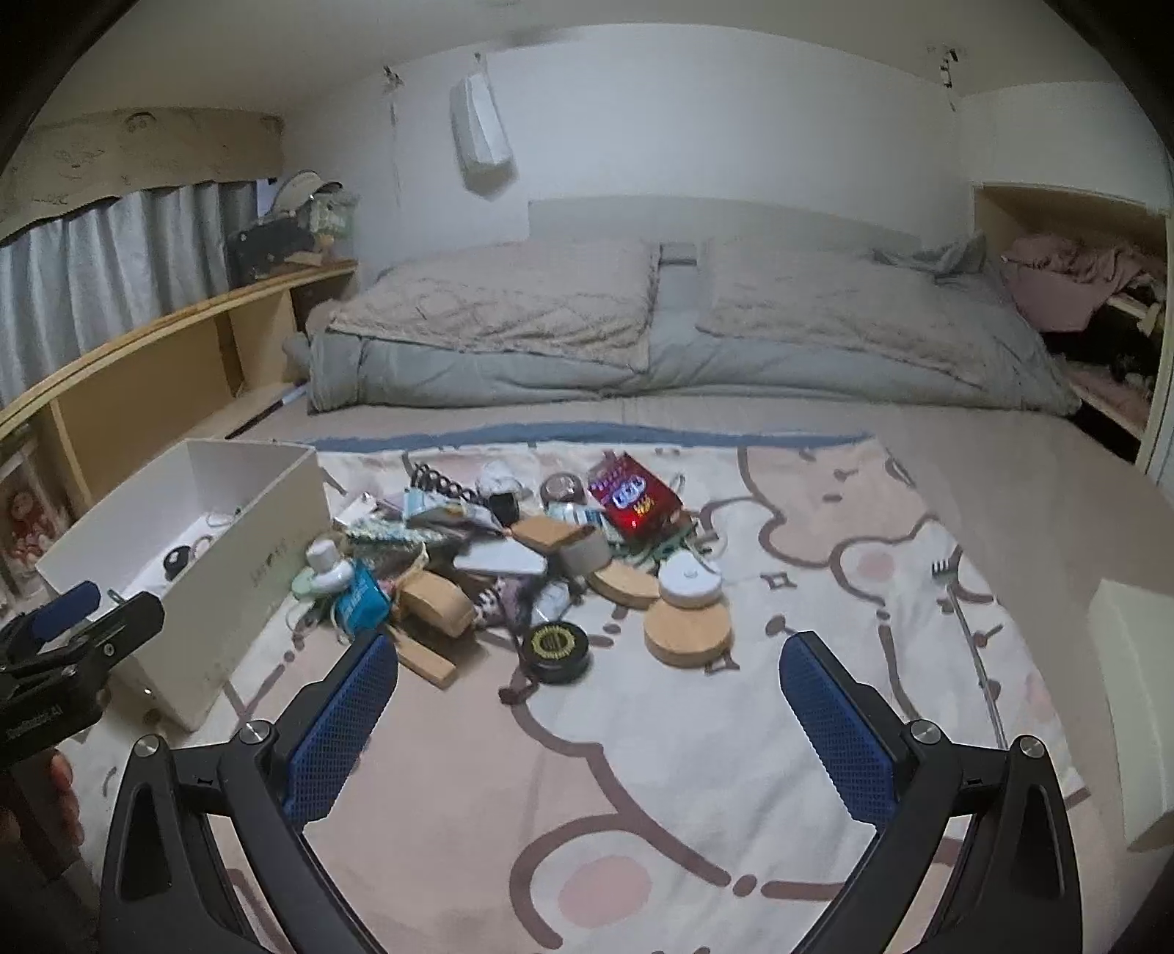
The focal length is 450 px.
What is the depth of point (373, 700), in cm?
9.1
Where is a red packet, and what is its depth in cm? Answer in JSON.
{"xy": [637, 501], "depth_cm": 41.6}
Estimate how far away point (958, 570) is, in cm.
32.8
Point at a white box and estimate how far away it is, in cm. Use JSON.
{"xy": [218, 604], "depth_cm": 28.0}
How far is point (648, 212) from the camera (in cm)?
102.0
